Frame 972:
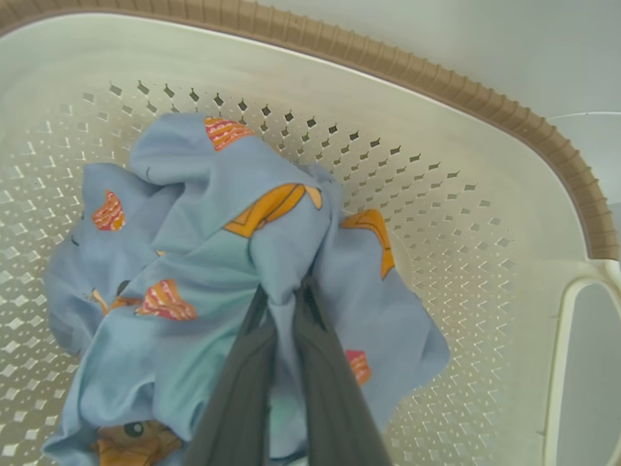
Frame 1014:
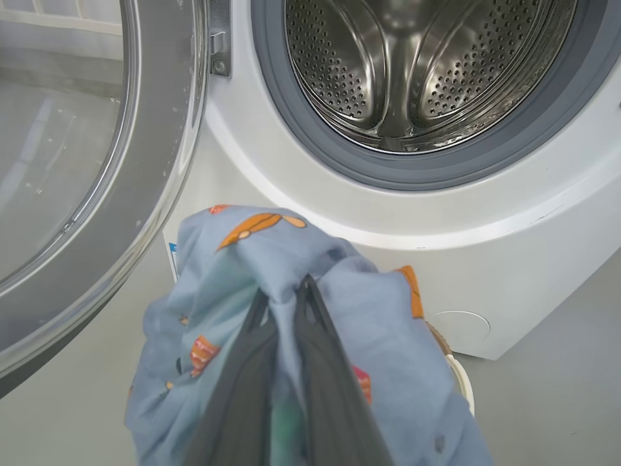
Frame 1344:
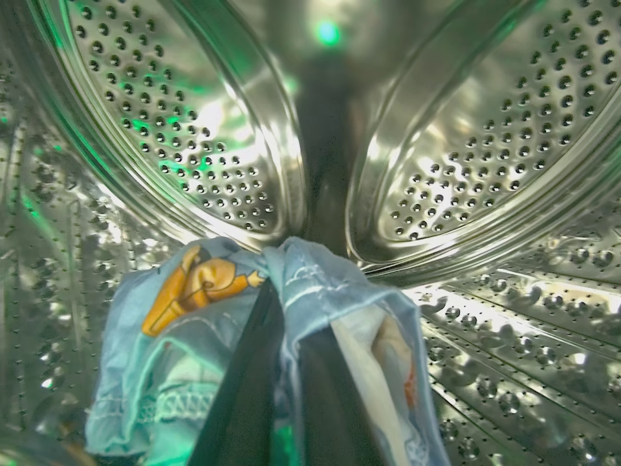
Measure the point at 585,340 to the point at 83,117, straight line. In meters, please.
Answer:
0.446
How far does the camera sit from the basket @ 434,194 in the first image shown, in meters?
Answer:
0.205
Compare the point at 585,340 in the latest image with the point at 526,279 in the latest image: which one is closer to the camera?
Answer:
point at 585,340 in the latest image
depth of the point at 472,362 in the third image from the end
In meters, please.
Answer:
0.195
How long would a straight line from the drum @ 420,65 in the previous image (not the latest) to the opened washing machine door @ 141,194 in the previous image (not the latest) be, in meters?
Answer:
0.619
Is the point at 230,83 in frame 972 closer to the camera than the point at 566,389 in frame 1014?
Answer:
yes
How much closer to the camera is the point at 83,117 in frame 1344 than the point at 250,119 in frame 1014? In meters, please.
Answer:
0.095
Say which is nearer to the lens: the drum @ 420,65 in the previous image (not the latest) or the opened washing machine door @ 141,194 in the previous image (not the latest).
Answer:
opened washing machine door
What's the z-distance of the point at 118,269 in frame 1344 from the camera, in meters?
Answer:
0.278
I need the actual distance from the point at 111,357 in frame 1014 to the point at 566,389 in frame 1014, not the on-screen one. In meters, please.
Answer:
0.770
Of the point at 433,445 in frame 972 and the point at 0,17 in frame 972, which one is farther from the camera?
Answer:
point at 433,445 in frame 972
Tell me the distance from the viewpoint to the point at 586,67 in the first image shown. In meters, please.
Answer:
0.152
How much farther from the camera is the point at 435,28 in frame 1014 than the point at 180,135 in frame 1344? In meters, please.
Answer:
0.290
